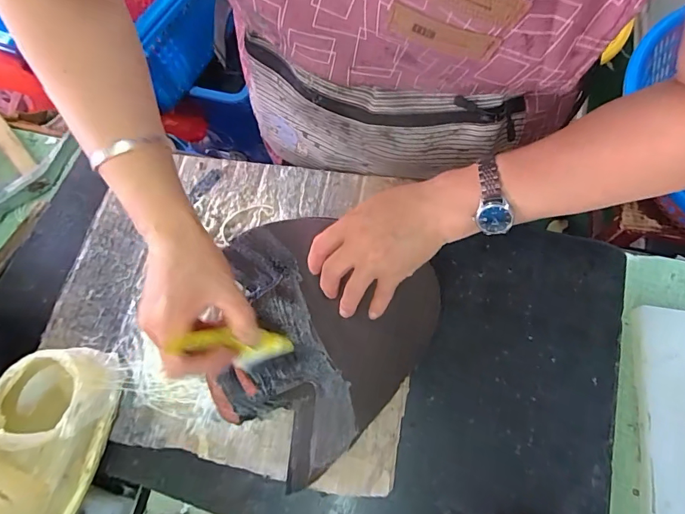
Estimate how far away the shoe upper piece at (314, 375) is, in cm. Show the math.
Opposite edges: (304, 217), (304, 488)
Physical size ~ 23.9 cm
Size in pixels = 488 - 217 = 271 px
Focal length ~ 420 px
Depth = focal length * physical size / size in pixels = 420 * 23.9 / 271 = 37.0 cm
